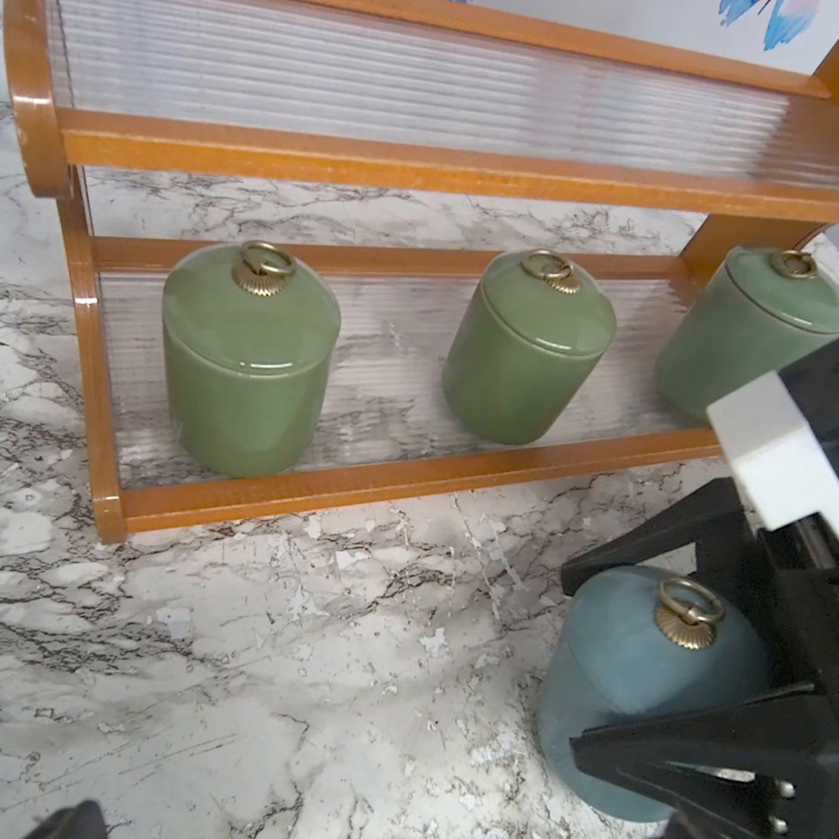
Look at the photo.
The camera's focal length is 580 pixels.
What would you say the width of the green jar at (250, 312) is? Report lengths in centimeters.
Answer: 6.8 cm
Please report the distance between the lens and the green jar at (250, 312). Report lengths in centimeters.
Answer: 23.2 cm
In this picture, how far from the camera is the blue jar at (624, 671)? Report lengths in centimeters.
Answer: 22.0 cm
